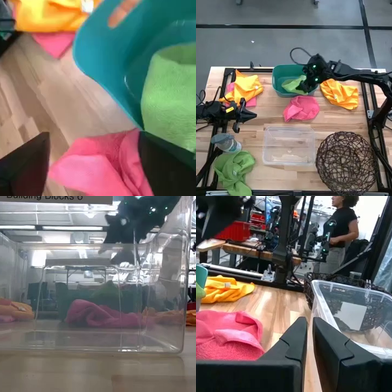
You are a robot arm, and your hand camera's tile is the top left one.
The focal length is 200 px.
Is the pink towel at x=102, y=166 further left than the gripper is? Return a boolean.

False

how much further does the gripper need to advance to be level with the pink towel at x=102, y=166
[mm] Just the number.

111

